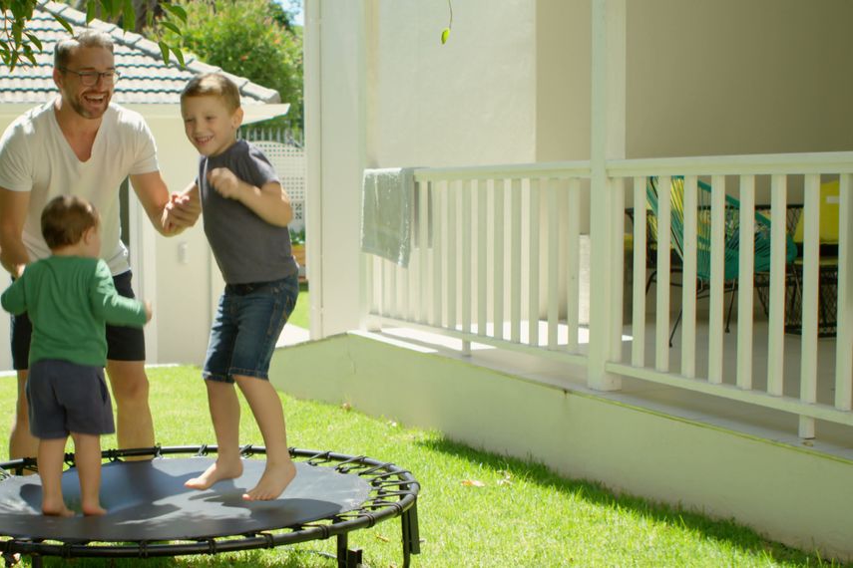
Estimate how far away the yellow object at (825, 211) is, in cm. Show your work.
Opposite edges: (824, 182), (824, 244)
Real size ≈ 37.3 cm
Size in the image = 244 - 182 = 62 px
Focal length ≈ 1220 px
Depth = focal length * real size / size in the image = 1220 * 37.3 / 62 = 734.0 cm
